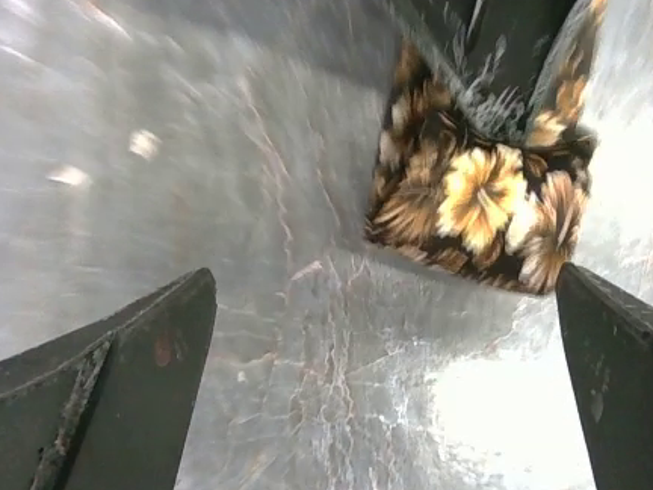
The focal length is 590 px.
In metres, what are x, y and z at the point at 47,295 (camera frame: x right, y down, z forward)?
(-0.088, 0.016, 0.201)

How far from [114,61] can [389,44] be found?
0.289 feet

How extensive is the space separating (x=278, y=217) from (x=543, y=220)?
83 millimetres

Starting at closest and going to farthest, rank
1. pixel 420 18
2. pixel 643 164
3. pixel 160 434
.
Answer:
pixel 160 434
pixel 420 18
pixel 643 164

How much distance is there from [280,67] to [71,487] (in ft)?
0.45

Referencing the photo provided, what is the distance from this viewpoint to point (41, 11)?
193 millimetres

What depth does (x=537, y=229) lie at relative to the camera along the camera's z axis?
16.7cm

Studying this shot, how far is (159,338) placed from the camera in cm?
11.9

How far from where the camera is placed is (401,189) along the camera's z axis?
0.18 meters

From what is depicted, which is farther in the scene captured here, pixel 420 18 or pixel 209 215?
pixel 209 215

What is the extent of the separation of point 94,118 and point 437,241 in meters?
0.12

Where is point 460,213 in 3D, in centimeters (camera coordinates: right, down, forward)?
(3.9, -0.9, 17.1)

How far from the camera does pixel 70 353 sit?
0.322 feet

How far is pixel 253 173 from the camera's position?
19.4cm

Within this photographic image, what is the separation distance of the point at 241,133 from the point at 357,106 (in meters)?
0.04

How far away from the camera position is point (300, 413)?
200 millimetres

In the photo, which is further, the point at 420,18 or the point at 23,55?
the point at 23,55

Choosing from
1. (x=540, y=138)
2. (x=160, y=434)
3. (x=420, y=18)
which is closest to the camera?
(x=160, y=434)

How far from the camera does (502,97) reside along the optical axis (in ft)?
0.51

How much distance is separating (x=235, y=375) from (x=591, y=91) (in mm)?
150

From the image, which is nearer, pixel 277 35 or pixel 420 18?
pixel 420 18

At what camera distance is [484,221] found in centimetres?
16.9

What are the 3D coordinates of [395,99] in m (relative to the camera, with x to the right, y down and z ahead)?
(0.022, -0.046, 0.186)
